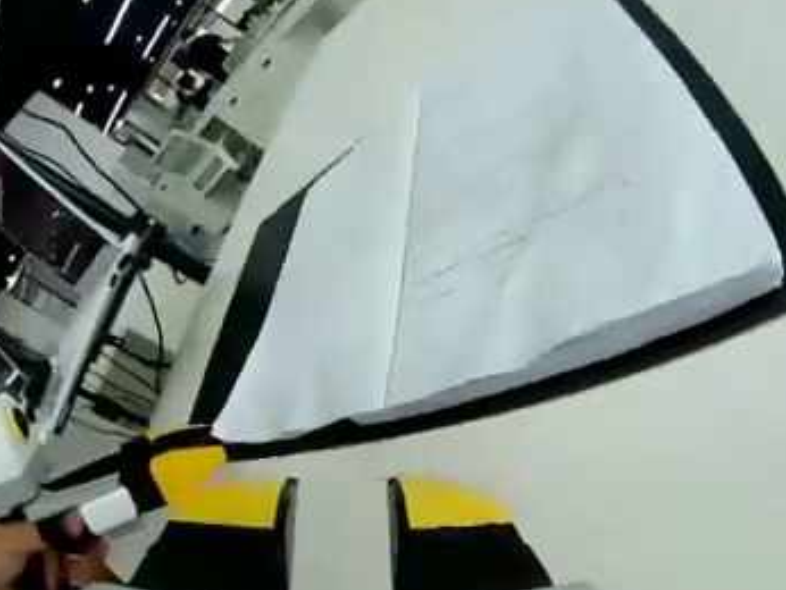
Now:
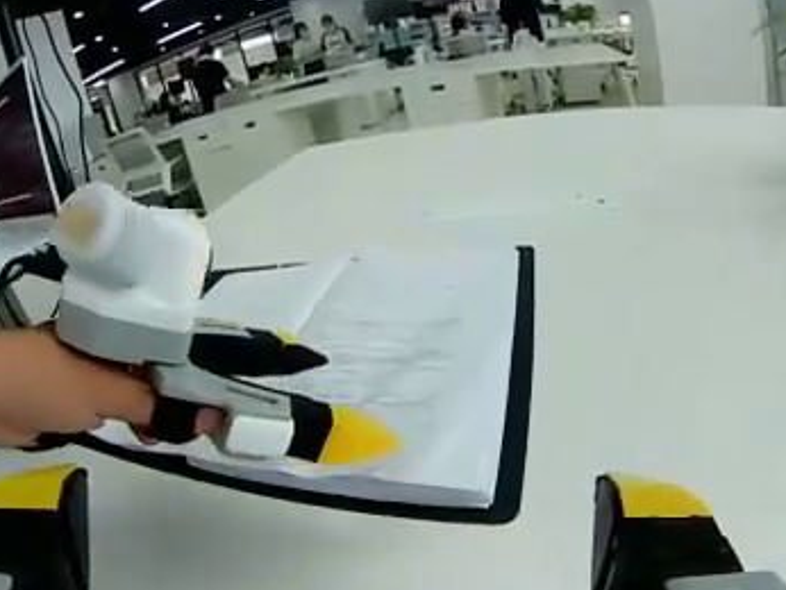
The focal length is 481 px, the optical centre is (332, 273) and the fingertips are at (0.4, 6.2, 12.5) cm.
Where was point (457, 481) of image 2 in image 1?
[724, 268]
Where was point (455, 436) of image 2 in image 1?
[690, 197]
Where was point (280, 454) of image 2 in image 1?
[465, 360]
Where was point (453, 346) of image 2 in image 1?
[590, 93]
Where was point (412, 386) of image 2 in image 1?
[575, 174]
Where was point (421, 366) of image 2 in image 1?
[573, 143]
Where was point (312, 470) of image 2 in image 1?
[516, 357]
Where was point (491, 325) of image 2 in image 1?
[621, 48]
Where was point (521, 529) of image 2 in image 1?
out of view
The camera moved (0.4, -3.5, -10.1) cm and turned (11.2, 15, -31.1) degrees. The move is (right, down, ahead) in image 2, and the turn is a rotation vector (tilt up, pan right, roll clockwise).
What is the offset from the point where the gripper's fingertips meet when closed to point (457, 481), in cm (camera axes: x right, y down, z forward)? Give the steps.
Same point in image 1: (724, 268)
Lens distortion: too large to triangulate
Depth: about 23.8 cm
Right of the camera: about 6.8 cm
Down from the camera: about 11.3 cm
Offset = (right, down, depth) - fingertips = (6.8, 11.3, 23.8) - (0.4, 6.2, 12.5) = (6.4, 5.1, 11.3) cm
Between the fingers? no
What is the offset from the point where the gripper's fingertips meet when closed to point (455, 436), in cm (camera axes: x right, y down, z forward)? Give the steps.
Same point in image 1: (690, 197)
Lens distortion: too large to triangulate
Depth: about 26.7 cm
Right of the camera: about 7.3 cm
Down from the camera: about 9.7 cm
Offset = (right, down, depth) - fingertips = (7.3, 9.7, 26.7) - (0.4, 6.2, 12.5) = (6.9, 3.5, 14.2) cm
Between the fingers? no
